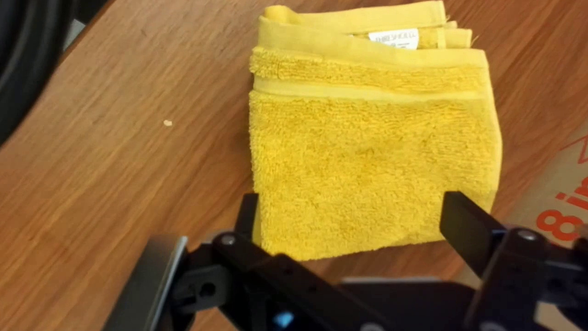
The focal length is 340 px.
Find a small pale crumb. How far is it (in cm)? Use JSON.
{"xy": [167, 122], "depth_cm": 24.4}
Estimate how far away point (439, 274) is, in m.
0.306
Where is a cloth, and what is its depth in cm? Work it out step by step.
Location: (367, 146)
Opposite edges: (250, 134), (498, 126)
Span in pixels = √((498 - 250)² + (134 - 126)²) = 248 px
Real span ≈ 18.0 cm
Depth = focal length · real span / span in pixels = 340 · 18.0 / 248 = 24.7 cm
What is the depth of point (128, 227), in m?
0.252
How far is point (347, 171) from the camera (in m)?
0.250
